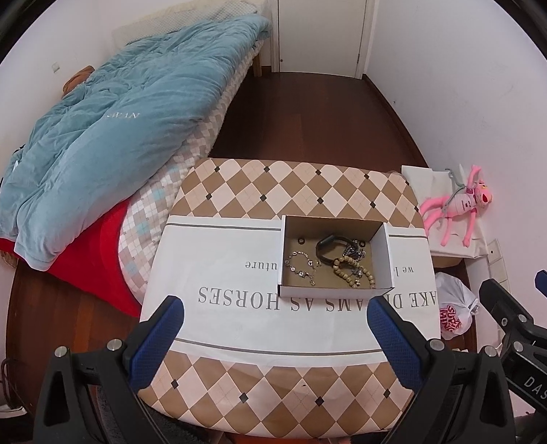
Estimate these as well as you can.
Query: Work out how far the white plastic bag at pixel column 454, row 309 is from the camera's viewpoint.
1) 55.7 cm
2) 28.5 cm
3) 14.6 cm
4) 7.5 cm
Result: 1)
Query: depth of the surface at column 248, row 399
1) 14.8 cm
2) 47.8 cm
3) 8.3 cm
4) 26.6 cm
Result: 4)
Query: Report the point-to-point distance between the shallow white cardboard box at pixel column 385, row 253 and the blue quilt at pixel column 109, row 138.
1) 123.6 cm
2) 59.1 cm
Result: 2)
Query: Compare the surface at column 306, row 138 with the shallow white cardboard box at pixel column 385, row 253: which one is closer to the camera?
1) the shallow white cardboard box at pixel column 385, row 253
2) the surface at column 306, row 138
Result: 1)
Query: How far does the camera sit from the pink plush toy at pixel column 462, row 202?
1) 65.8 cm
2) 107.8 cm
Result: 1)
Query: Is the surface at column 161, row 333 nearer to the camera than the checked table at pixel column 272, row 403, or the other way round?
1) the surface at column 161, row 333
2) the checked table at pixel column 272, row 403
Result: 1)
